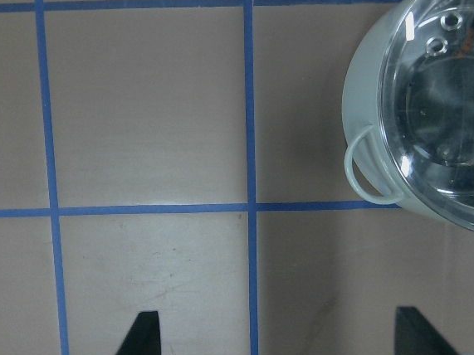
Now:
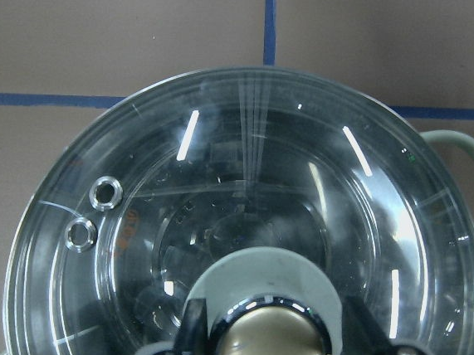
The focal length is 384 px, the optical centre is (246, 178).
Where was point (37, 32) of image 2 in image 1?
out of view
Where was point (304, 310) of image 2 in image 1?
out of view
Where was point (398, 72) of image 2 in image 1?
out of view
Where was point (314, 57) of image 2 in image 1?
out of view
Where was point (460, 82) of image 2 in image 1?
out of view
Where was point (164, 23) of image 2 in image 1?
out of view
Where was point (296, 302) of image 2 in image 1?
out of view
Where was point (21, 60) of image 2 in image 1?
out of view
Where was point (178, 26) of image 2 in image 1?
out of view
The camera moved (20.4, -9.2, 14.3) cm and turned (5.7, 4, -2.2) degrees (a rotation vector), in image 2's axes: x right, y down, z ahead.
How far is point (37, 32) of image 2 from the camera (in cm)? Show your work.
Same point in image 1: out of view, so can't triangulate
Depth ≈ 31.1 cm
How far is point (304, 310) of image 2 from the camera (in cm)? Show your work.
Same point in image 1: out of view, so can't triangulate
Depth ≈ 14.1 cm
